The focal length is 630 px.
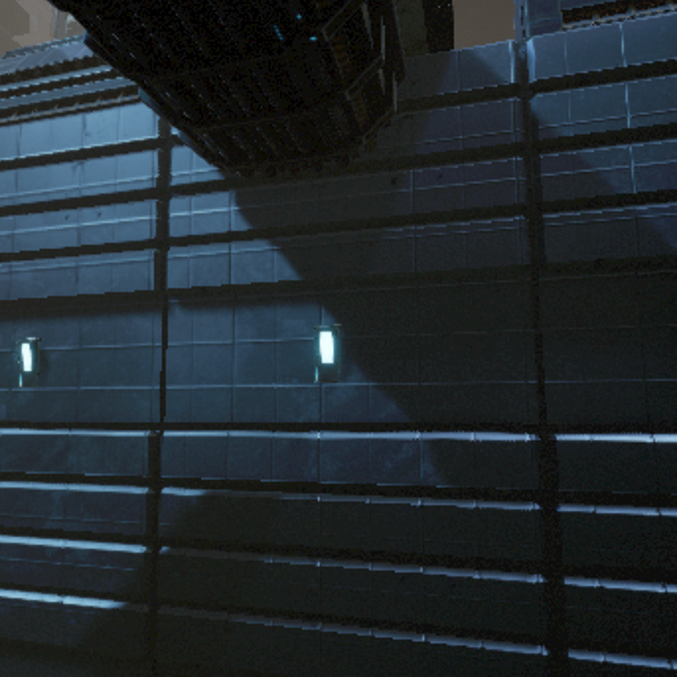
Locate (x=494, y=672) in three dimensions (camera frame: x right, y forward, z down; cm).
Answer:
(204, 887, 451)

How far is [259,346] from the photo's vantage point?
10380 mm

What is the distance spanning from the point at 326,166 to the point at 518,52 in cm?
333

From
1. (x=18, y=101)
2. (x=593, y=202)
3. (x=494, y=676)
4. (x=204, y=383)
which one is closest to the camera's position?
(x=494, y=676)

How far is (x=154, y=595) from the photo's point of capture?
10.2 m

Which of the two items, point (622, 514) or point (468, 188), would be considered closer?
point (622, 514)

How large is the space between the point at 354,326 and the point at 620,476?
13.8ft

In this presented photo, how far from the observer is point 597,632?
343 inches

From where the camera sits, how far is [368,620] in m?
9.29

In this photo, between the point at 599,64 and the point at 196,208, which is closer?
the point at 599,64

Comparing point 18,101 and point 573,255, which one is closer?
point 573,255

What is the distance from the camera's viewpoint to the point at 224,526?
9848 mm

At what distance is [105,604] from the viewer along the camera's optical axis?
1007cm

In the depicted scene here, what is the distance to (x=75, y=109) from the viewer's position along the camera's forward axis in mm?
11929

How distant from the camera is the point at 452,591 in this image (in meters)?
9.10

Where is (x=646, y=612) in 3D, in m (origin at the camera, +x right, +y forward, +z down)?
(3.87, 8.65, 3.52)

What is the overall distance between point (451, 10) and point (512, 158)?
2354 mm

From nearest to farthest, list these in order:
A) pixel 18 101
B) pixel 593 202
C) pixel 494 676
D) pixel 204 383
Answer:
pixel 494 676, pixel 593 202, pixel 204 383, pixel 18 101

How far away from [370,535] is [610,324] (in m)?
4.56

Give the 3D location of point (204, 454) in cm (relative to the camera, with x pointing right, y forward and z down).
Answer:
(-223, 1007, 189)

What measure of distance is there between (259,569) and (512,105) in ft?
26.3

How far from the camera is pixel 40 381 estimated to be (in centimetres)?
1110

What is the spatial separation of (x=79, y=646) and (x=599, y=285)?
9.90 metres
